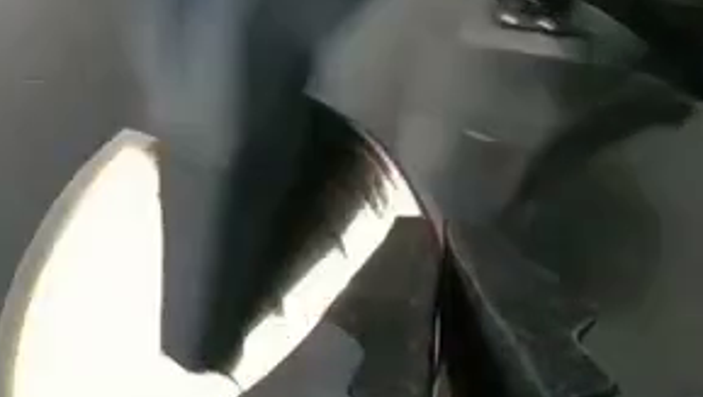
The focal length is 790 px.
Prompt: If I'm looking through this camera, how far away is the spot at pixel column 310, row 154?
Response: 114 millimeters from the camera.

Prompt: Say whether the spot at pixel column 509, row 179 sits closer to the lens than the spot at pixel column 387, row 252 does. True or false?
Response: False

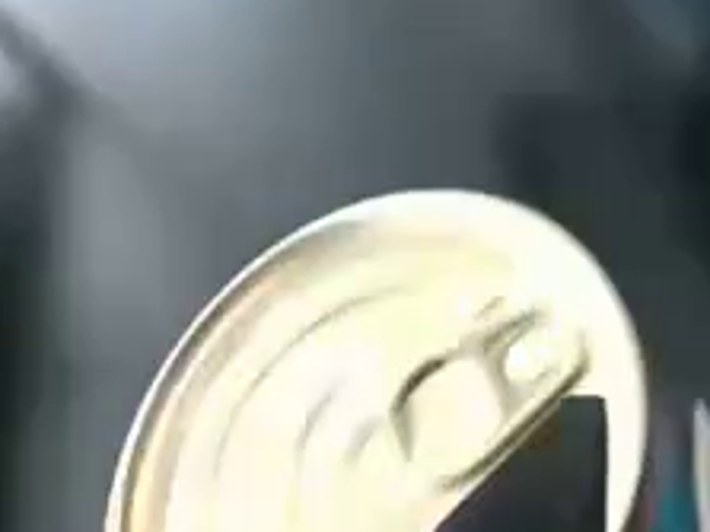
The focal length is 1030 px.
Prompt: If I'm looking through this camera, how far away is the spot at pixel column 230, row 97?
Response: 280 millimeters from the camera.

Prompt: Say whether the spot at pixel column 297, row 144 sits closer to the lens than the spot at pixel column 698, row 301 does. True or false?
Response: False

